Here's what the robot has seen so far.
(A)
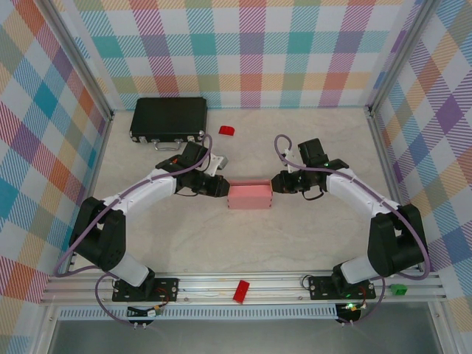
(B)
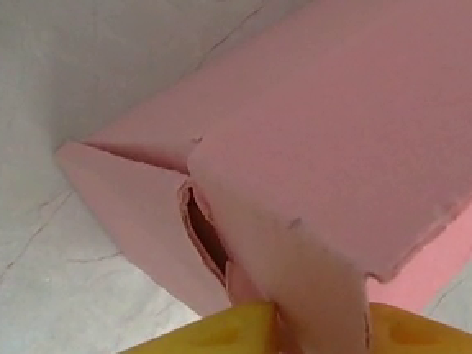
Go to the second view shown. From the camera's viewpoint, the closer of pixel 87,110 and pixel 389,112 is pixel 389,112.
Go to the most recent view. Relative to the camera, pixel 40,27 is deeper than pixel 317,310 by 10 centimetres.
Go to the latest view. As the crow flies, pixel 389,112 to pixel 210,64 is 12 centimetres.
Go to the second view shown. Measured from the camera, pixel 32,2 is 18 centimetres away.
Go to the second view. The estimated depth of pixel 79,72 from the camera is 18 centimetres.
